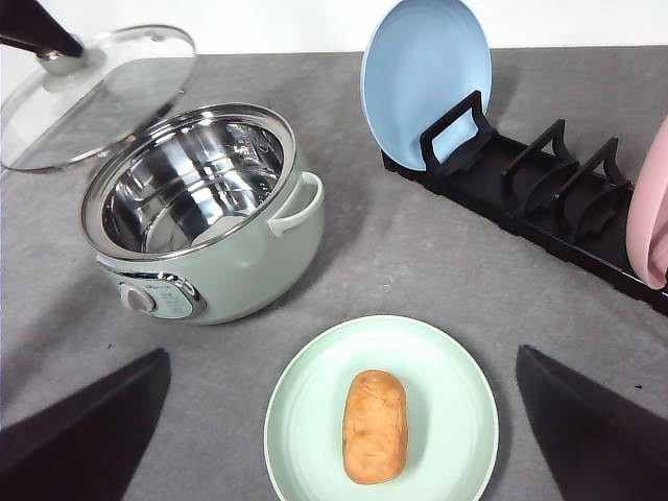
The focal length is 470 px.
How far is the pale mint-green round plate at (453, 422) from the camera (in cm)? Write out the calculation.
Actual size ≈ 19.7 cm
Edges: (268, 408), (495, 408)
Size in the image = 495 − 268 = 227 px
Depth = focal length × actual size ÷ size in the image = 470 × 19.7 ÷ 227 = 40.8 cm
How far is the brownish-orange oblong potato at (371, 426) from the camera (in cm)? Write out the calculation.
Actual size ≈ 5.1 cm
Edges: (342, 426), (406, 426)
Size in the image = 406 − 342 = 64 px
Depth = focal length × actual size ÷ size in the image = 470 × 5.1 ÷ 64 = 37.5 cm
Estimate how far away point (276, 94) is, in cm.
82.6
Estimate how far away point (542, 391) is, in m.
0.102
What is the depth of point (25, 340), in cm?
58.2
